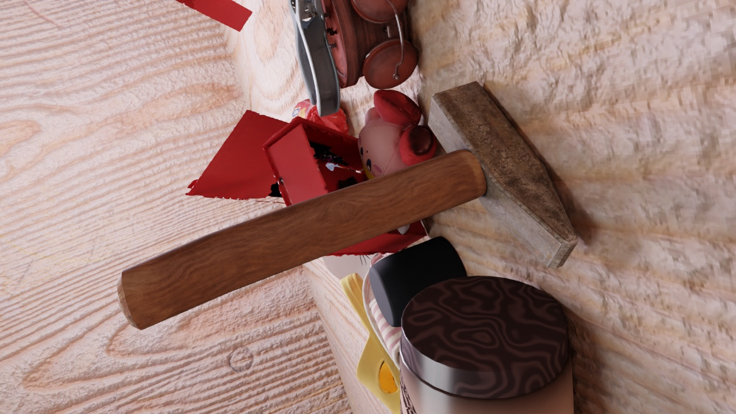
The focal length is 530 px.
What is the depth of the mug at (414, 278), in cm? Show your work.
Endpoints: (377, 302), (452, 245)
True span ≈ 11.5 cm
Span in the image = √((452 − 377)² + (302 − 245)²) = 94 px
Distance = focal length × true span ÷ span in the image = 530 × 11.5 ÷ 94 = 64.8 cm
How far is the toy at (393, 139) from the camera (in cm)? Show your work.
Endpoints: (377, 89), (377, 177)
True span ≈ 9.8 cm
Span in the image = 177 − 89 = 88 px
Distance = focal length × true span ÷ span in the image = 530 × 9.8 ÷ 88 = 59.0 cm
